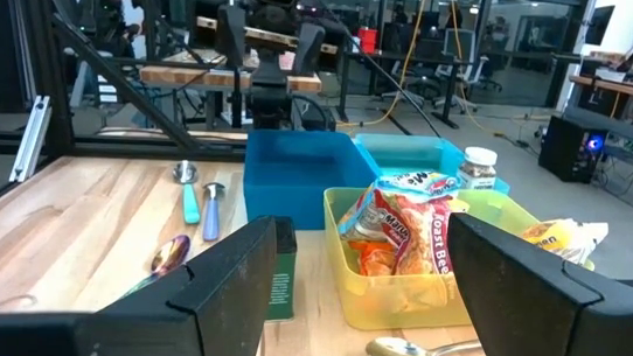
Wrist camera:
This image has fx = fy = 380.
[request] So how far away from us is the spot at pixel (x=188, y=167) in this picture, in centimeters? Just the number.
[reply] 64.7
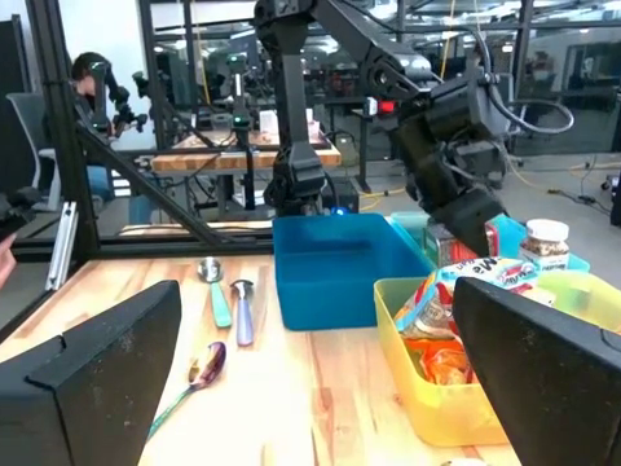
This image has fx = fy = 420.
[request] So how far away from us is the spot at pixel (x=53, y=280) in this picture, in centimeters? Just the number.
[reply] 62.6
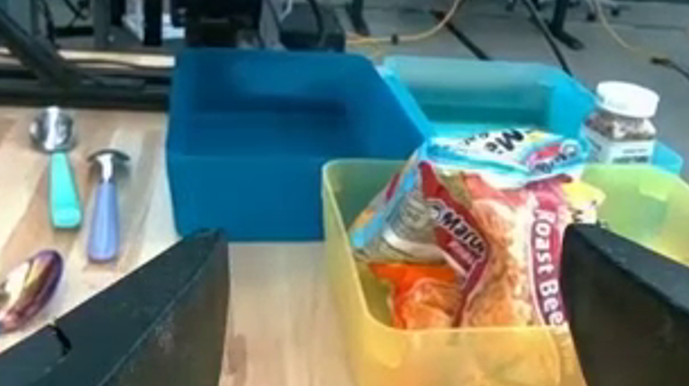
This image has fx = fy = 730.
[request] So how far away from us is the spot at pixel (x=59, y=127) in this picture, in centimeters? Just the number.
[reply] 62.6
